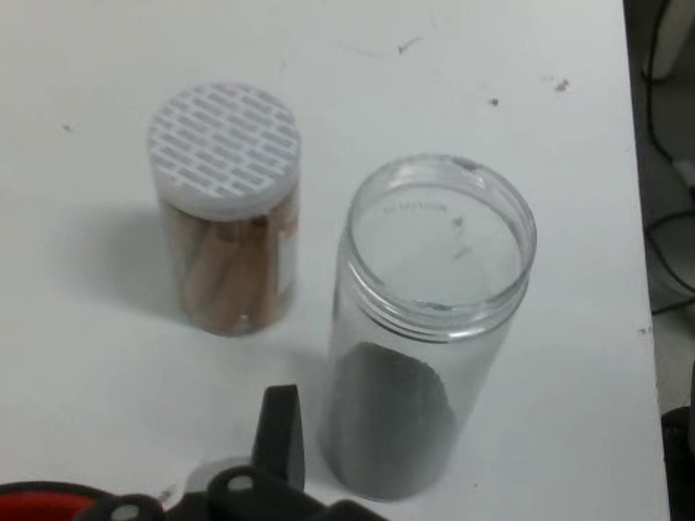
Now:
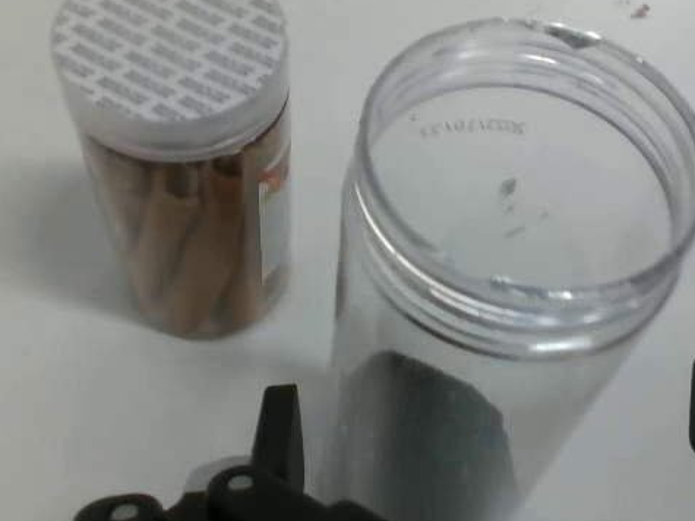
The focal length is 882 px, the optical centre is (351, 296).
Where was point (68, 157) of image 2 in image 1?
[131, 203]
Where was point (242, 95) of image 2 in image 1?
[271, 179]
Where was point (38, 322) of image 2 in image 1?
[117, 325]
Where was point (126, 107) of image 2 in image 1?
[198, 189]
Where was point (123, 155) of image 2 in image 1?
[190, 216]
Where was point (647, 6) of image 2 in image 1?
[567, 81]
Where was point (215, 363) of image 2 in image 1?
[245, 354]
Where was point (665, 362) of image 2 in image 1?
[566, 351]
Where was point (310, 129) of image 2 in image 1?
[310, 180]
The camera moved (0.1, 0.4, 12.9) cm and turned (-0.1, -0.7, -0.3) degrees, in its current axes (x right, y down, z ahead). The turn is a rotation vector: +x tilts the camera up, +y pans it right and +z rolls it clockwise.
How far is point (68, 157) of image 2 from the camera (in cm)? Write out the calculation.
Match in image 1: (131, 203)
Lens distortion: small
Corrected for the turn = (131, 203) rotated by (0.1, 0.7, 0.3) degrees = (143, 201)
Parallax in x = 143 − 68 = 75 px
Pixels from centre = 143 − 351 = -208 px
Depth = (focal length × move right − pixels from centre × move ahead) / parallax = (882 × 0.1 − (-208) × 12.9) / 75 = (88.2 − (-2683.2)) / 75 = 2771.4 / 75 = 37.0 cm
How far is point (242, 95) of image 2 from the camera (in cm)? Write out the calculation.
Match in image 1: (271, 179)
Lens distortion: small
Corrected for the turn = (271, 179) rotated by (0.1, 0.7, 0.3) degrees = (282, 177)
Parallax in y = 177 − 95 = 82 px
Pixels from centre = 177 − 296 = -119 px
Depth = (focal length × move down − pixels from centre × move ahead) / parallax = (882 × 0.4 − (-119) × 12.9) / 82 = (352.8 − (-1535.1)) / 82 = 1887.9 / 82 = 23.0 cm
